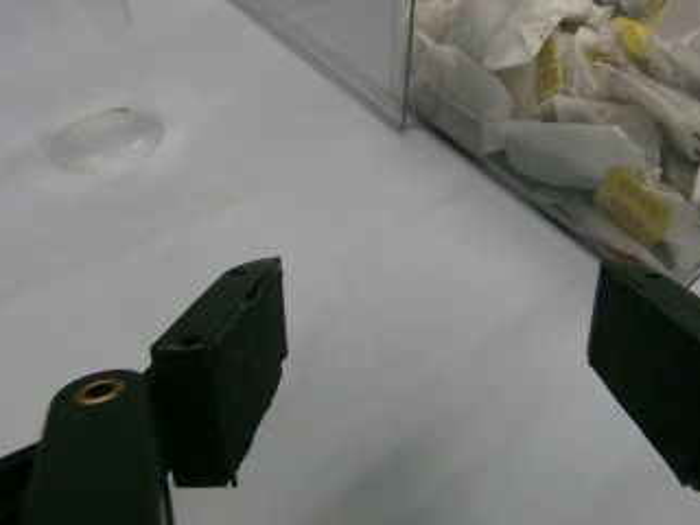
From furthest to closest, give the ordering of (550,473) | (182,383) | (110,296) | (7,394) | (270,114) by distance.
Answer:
(270,114) → (110,296) → (7,394) → (550,473) → (182,383)

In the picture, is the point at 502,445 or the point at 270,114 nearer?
the point at 502,445

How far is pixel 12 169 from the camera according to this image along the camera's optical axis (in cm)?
21.7

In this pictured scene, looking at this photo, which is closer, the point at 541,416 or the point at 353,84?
the point at 541,416

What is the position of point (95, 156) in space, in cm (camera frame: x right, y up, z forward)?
(-10.6, 4.4, 20.8)

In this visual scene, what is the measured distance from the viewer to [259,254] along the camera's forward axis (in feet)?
0.608

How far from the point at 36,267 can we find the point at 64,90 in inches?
2.57

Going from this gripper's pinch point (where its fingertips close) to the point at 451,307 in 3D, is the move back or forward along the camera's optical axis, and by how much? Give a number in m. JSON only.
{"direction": "forward", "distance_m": 0.056}

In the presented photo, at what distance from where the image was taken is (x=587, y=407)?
0.144 metres

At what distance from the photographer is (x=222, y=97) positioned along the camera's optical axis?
0.251 metres

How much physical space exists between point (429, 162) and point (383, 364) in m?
0.104

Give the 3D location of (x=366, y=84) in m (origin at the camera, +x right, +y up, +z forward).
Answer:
(0.009, 0.092, 0.245)

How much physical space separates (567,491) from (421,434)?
0.044 m

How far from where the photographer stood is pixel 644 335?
3.00 inches

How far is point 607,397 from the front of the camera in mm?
146

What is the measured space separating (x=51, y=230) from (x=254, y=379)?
153 mm

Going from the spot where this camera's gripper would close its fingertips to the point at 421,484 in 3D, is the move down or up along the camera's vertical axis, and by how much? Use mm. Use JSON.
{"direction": "down", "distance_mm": 55}

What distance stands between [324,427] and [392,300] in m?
0.051

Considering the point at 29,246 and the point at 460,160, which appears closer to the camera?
the point at 29,246

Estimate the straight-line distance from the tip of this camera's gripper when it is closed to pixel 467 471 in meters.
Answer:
0.059

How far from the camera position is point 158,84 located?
25.9cm

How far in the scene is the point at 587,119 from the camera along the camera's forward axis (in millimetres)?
158

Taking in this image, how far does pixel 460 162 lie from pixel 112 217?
150mm

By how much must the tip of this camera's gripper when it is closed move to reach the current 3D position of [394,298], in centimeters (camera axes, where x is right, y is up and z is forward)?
(-0.3, -0.6, 5.9)

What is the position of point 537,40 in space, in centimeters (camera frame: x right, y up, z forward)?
(6.9, 8.2, 16.9)

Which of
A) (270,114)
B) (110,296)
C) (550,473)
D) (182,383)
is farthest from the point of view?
(270,114)

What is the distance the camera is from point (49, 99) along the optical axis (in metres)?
0.182
